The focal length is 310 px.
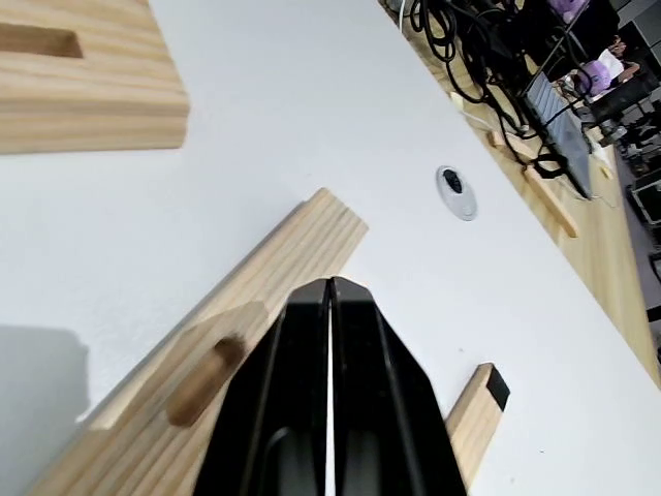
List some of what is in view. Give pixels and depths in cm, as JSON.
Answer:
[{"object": "small dark-tipped wooden bar", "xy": [470, 412], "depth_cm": 18.9}]

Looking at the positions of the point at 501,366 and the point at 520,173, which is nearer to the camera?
the point at 501,366

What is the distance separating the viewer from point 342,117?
23.4 cm

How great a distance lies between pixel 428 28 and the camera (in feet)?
1.256

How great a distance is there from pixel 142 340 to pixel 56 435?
3.6cm

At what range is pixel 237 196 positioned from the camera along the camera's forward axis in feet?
0.523

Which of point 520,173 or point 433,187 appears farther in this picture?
point 520,173

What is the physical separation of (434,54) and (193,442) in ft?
1.548

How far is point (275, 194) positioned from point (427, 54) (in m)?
0.355

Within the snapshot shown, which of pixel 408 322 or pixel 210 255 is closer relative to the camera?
pixel 210 255

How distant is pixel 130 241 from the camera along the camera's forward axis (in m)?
0.125

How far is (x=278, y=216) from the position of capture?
0.557 ft

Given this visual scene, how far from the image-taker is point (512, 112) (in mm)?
525

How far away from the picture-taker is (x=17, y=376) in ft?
0.310

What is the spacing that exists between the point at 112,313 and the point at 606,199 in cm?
94.0

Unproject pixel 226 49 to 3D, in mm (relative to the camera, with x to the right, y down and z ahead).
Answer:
(-63, -132, 191)

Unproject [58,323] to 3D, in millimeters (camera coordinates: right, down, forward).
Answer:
(-91, 19, 104)

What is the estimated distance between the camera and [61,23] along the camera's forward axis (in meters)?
0.109
